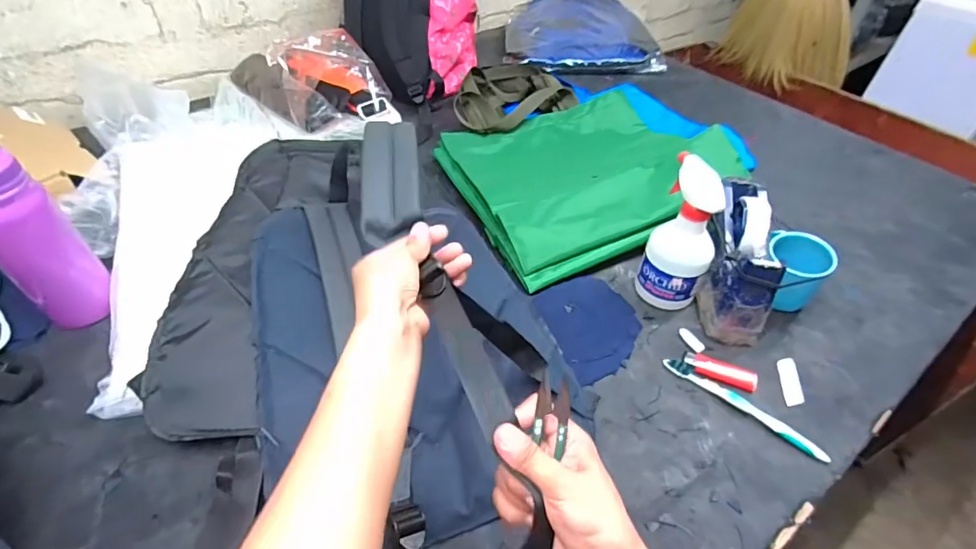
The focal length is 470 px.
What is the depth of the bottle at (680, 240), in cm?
58.0
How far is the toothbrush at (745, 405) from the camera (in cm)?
52.2
